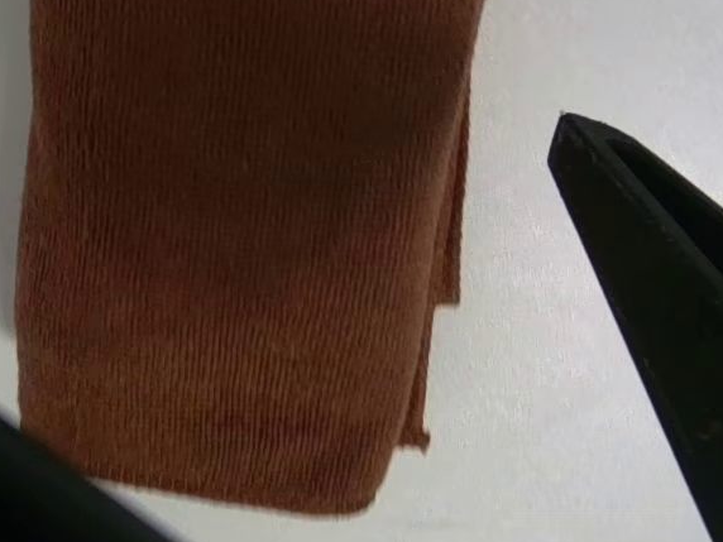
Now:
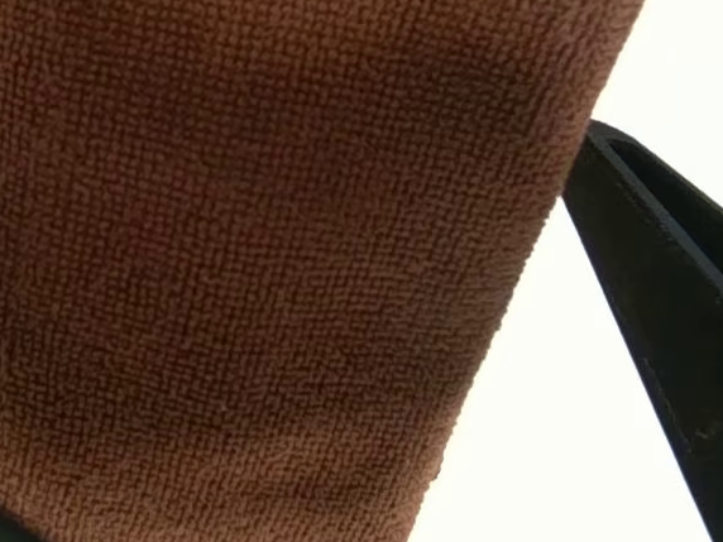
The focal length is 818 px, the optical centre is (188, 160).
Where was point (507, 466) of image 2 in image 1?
[542, 360]
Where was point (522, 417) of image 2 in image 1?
[554, 310]
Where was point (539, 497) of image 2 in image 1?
[571, 393]
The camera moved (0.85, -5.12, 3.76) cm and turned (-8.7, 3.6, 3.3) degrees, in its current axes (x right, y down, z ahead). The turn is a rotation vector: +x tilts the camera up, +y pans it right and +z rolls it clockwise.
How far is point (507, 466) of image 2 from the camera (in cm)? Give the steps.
Match in image 1: (542, 360)
Lens distortion: small
With the camera's turn undone = (542, 360) rotated by (8.7, -3.6, -3.3) degrees = (482, 211)
Parallax in y = 211 - 466 = -255 px
Pixels from centre = 211 - 160 = 51 px
Depth = (focal length × move down - pixels from centre × move ahead) / parallax = (818 × (-5.12) - 51 × 3.76) / (-255) = (-4188.16 - 191.76) / (-255) = -4379.92 / (-255) = 17.2 cm
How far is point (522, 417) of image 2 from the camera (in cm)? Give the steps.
Match in image 1: (554, 310)
Lens distortion: small
With the camera's turn undone = (554, 310) rotated by (8.7, -3.6, -3.3) degrees = (493, 163)
Parallax in y = 163 - 417 = -254 px
Pixels from centre = 163 - 160 = 3 px
Depth = (focal length × move down - pixels from centre × move ahead) / parallax = (818 × (-5.12) - 3 × 3.76) / (-254) = (-4188.16 - 11.28) / (-254) = -4199.44 / (-254) = 16.5 cm
